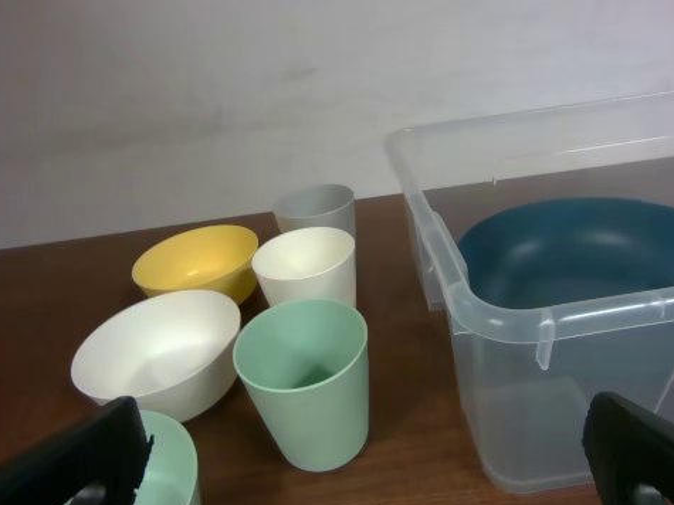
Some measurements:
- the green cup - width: 63 millimetres
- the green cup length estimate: 98 millimetres
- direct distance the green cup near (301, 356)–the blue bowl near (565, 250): 254 millimetres
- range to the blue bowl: 408 millimetres
